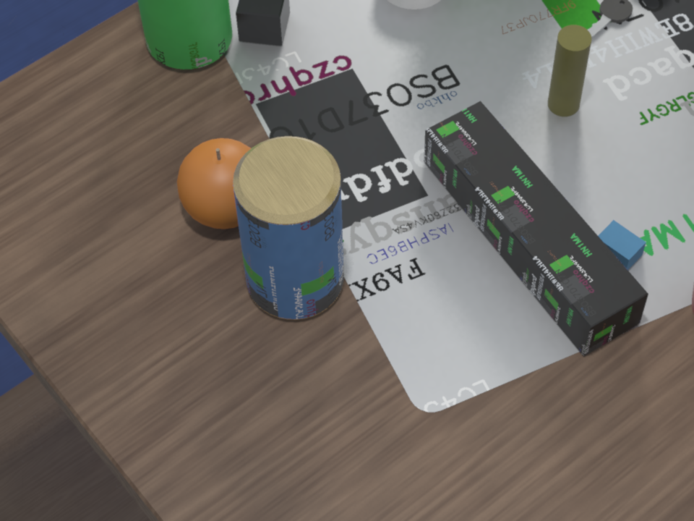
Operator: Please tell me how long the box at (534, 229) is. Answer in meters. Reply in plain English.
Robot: around 0.19 m
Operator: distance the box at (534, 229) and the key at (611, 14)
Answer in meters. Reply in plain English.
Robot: 0.23 m or so.
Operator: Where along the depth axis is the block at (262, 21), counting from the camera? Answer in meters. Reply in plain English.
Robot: I'd estimate 1.12 m.
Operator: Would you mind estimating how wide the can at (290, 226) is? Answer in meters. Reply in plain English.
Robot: 0.06 m, roughly.
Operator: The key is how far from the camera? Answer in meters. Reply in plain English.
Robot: Close to 1.15 m.
